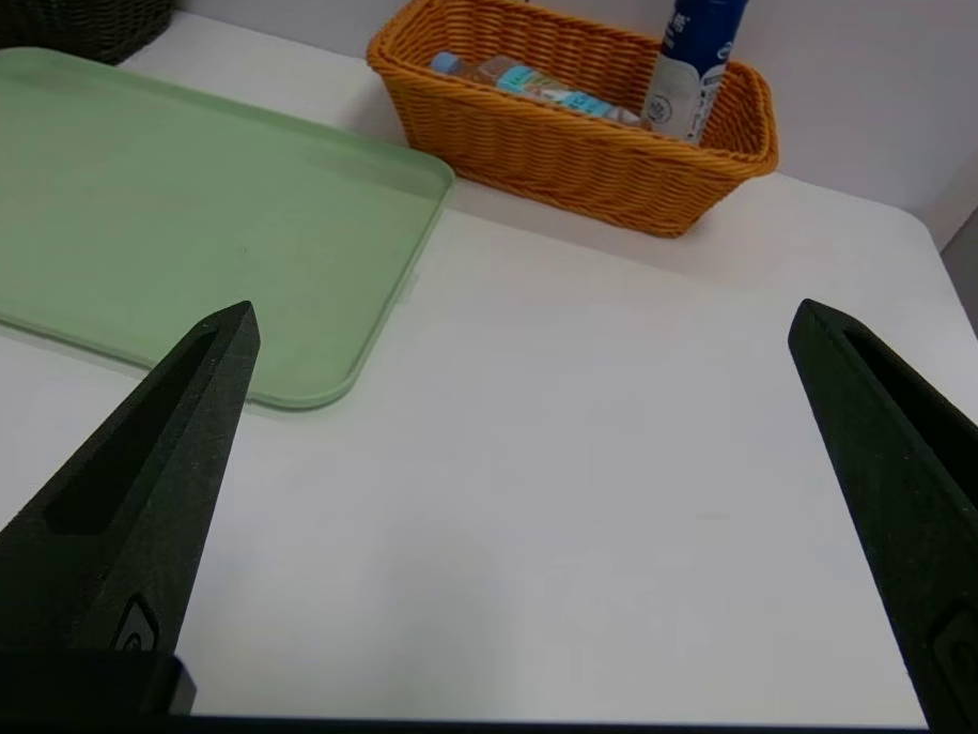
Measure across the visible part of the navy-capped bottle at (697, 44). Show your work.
Actual size ≈ 4.6 cm
Opposite edges: (665, 35), (730, 55)
Size in pixels = √((730 - 665)² + (55 - 35)²) = 68 px
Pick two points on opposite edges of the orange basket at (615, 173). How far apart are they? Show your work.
Actual size ≈ 27.8 cm
Opposite edges: (368, 52), (771, 171)
Size in pixels = √((771 - 368)² + (171 - 52)²) = 420 px
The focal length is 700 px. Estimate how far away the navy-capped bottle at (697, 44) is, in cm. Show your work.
Distance = focal length · actual size / size in pixels = 700 · 4.6 / 68 = 47.4 cm
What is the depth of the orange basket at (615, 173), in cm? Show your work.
Distance = focal length · actual size / size in pixels = 700 · 27.8 / 420 = 46.3 cm
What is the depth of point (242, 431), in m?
0.34
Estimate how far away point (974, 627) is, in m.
0.07
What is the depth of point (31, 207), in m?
0.43
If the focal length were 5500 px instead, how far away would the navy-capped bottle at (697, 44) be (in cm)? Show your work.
Distance = focal length · actual size / size in pixels = 5500 · 4.6 / 68 = 372.1 cm
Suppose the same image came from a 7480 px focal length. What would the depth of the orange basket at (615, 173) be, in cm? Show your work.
Distance = focal length · actual size / size in pixels = 7480 · 27.8 / 420 = 495.1 cm
